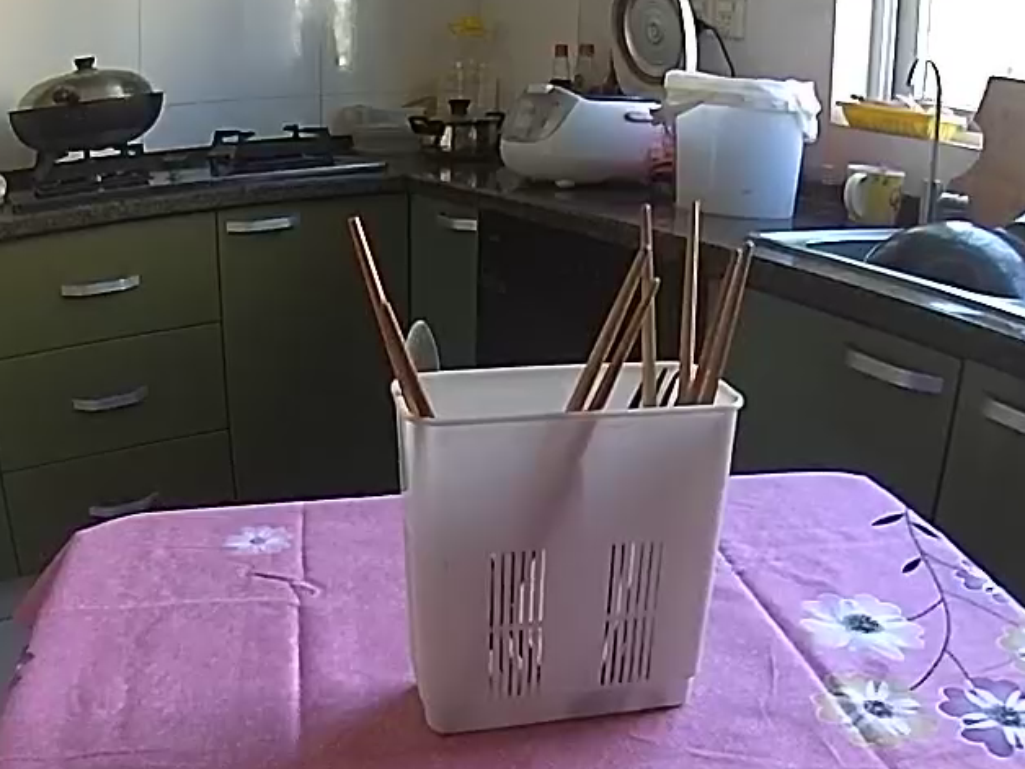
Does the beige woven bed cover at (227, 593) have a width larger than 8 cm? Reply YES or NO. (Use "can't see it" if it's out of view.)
can't see it
Is a white box in the frame? Reply YES or NO.
YES
